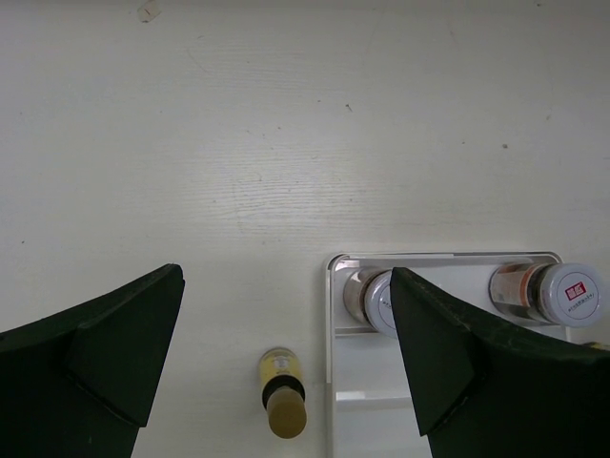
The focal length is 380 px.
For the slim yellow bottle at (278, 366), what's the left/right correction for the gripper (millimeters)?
Measured sideways from the fingers, the position of the slim yellow bottle at (278, 366) is 13 millimeters to the left.
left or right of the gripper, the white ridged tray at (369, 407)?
Horizontally, the white ridged tray at (369, 407) is offset from the gripper to the right.
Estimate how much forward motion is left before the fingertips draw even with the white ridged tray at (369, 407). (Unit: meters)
Depth-wise, along the approach, the white ridged tray at (369, 407) lies in front of the fingers by 0.031 meters.
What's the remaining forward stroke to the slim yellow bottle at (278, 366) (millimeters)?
Projected onto the approach axis, the distance from the fingertips to the slim yellow bottle at (278, 366) comes to 41 millimeters.
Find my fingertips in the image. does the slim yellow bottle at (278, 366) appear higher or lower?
The slim yellow bottle at (278, 366) is lower in the image.
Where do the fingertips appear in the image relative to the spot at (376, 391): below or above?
The fingertips appear above the spot at (376, 391) in the image.
